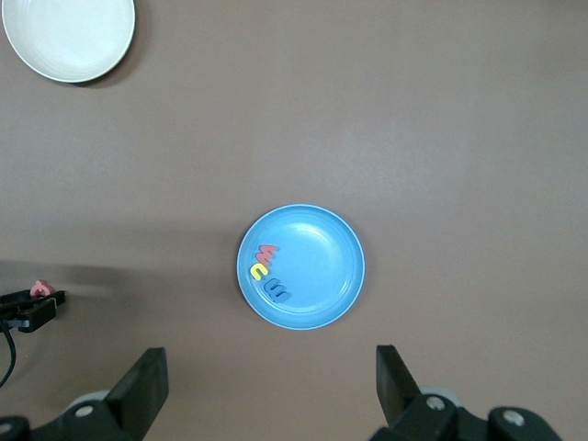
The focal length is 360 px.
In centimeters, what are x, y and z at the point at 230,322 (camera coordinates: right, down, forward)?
(-10.8, 16.5, 58.0)

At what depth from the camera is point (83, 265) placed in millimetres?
577

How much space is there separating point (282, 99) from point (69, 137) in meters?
0.346

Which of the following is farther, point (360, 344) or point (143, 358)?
point (360, 344)

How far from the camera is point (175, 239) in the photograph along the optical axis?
22.52 inches

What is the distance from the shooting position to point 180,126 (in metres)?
0.560

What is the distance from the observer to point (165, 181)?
56.6 cm

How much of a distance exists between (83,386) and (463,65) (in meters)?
0.808

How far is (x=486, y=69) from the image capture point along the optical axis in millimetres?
548

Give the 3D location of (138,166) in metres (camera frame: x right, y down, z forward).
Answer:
(-0.252, -0.088, 0.565)

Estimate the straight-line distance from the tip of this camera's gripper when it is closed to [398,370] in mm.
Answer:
62

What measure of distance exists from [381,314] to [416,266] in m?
0.096

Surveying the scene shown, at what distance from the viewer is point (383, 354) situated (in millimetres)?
139

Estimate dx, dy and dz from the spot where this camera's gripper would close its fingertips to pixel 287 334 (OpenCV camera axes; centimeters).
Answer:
(-0.4, 12.5, 41.6)

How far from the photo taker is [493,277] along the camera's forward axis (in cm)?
57.0

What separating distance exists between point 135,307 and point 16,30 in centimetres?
46.3

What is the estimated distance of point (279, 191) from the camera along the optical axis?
1.854 ft

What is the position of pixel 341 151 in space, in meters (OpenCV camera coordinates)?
(0.071, -0.111, 0.560)

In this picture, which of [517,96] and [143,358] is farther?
[517,96]

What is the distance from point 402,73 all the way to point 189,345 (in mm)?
554

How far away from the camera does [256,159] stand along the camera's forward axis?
1.845 feet

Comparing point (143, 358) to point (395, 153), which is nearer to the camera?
point (143, 358)

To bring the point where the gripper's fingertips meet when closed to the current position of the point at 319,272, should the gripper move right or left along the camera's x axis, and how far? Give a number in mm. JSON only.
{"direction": "right", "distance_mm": 48}

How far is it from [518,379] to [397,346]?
0.210 metres

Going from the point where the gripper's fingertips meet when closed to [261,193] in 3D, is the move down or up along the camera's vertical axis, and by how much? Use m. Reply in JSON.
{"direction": "up", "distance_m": 0.105}
